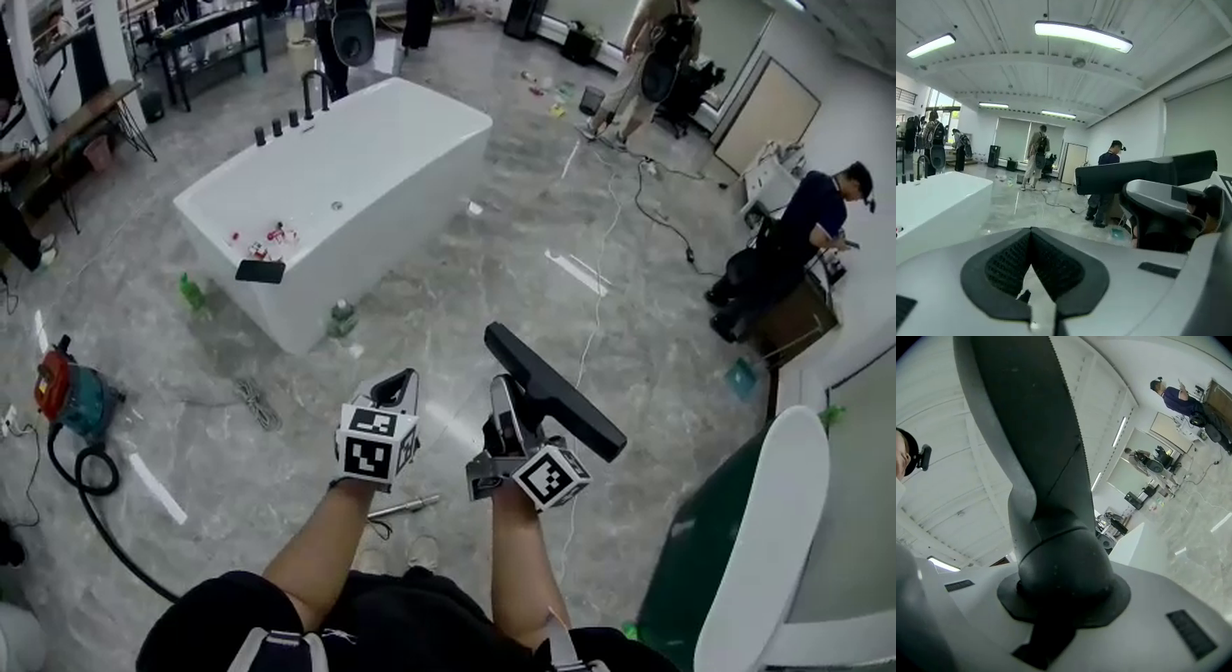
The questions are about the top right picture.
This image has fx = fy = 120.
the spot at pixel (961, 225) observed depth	2.6 feet
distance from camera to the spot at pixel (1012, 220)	5.3 feet
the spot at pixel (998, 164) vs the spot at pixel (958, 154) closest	the spot at pixel (958, 154)
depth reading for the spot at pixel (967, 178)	4.1 feet
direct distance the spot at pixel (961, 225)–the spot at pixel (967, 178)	2.3 feet
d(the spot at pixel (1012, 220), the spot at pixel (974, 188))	2.7 feet
